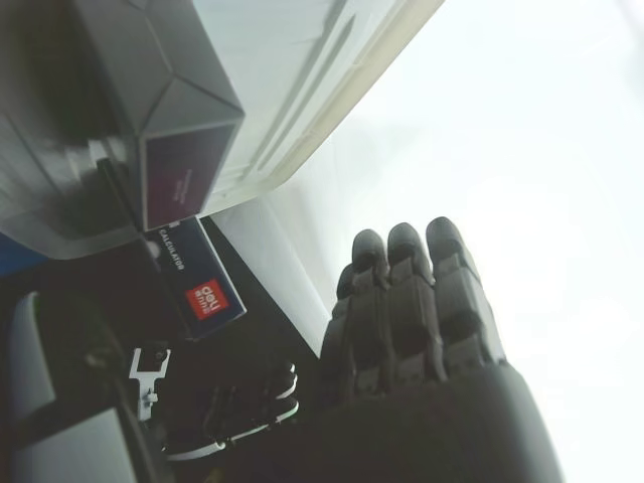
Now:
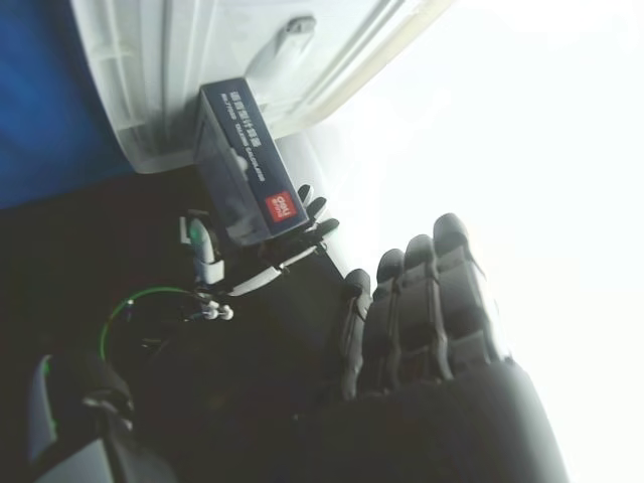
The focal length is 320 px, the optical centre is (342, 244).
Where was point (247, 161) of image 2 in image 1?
[160, 246]
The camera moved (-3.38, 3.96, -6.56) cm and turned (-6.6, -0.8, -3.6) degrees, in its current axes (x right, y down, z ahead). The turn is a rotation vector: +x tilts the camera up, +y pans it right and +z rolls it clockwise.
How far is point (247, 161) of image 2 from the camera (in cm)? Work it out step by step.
Same point in image 1: (160, 246)
Lens distortion: small
Without the rotation = (160, 246) rotated by (6.6, 0.8, 3.6) degrees = (166, 198)
Shift in x = 166 - 247 = -81 px
Pixels from centre = 166 - 342 = -176 px
Depth = (focal length * move right - pixels from centre * move ahead) / shift = (320 * (-3.38) - (-176) * (-6.56)) / (-81) = (-1081.6 - 1154.56) / (-81) = -2236.16 / (-81) = 27.6 cm
